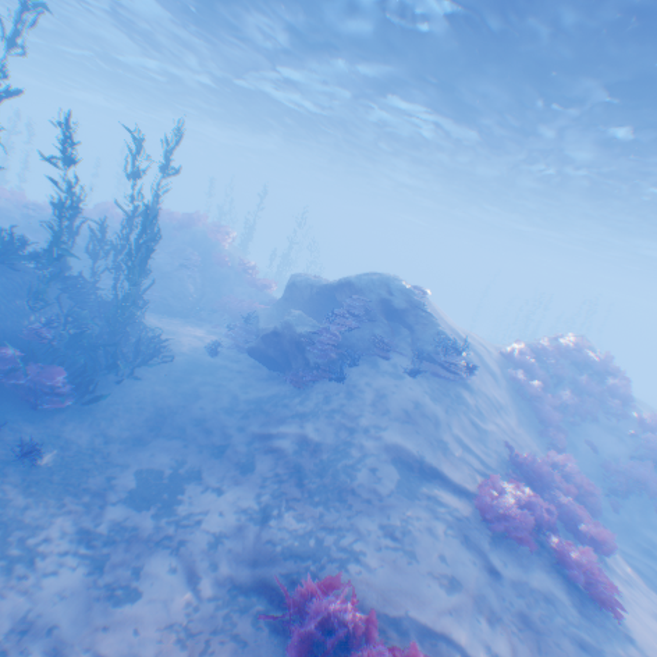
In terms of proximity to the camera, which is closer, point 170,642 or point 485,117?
point 170,642

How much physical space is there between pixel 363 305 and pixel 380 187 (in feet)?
118

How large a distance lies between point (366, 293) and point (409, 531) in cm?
764

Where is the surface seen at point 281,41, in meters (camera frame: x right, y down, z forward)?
(-1.99, -12.14, 18.16)

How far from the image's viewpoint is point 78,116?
66.2 meters

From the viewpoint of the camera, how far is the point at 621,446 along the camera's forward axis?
1636cm

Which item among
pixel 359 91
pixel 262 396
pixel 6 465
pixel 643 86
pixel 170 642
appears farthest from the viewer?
pixel 359 91

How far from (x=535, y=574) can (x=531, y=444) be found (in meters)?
5.94

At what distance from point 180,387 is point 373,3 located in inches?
517

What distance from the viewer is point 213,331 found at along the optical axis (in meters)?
19.4

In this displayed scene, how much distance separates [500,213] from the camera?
4117cm

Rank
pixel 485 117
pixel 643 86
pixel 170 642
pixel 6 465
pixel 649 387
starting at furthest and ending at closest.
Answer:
pixel 649 387 → pixel 485 117 → pixel 643 86 → pixel 6 465 → pixel 170 642

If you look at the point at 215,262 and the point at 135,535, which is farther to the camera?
the point at 215,262

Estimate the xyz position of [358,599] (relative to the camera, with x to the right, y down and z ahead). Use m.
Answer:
(0.48, 4.48, 7.65)

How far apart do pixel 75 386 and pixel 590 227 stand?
124 feet

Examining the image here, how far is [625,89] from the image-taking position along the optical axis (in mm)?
14265

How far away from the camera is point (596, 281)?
243 ft

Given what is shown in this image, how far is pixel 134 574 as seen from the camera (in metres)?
7.60

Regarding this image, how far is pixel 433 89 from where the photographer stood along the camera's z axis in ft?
60.9

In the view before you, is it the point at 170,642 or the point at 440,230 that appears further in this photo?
the point at 440,230

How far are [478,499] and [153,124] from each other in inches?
2200

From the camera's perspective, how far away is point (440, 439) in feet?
37.8

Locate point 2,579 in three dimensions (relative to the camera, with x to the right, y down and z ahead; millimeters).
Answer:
(-5130, 3923, 7036)
